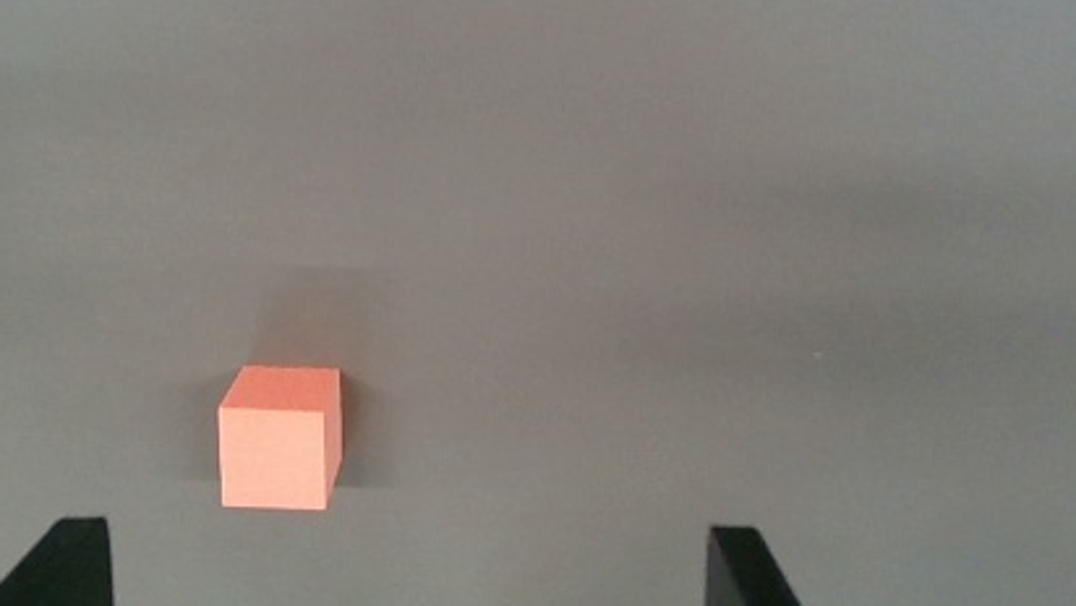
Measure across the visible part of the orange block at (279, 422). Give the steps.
Actual span: about 8.0 cm
Edge pixels: (279, 369), (279, 508)
Span in pixels = 508 - 369 = 139 px
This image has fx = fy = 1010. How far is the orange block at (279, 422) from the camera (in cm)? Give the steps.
Distance from the camera = focal length * actual span / span in pixels = 1010 * 8.0 / 139 = 58.1 cm
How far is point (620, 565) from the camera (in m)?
0.658
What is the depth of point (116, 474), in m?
0.644
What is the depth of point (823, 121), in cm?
58.4
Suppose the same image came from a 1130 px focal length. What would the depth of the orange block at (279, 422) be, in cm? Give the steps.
Distance from the camera = focal length * actual span / span in pixels = 1130 * 8.0 / 139 = 65.0 cm
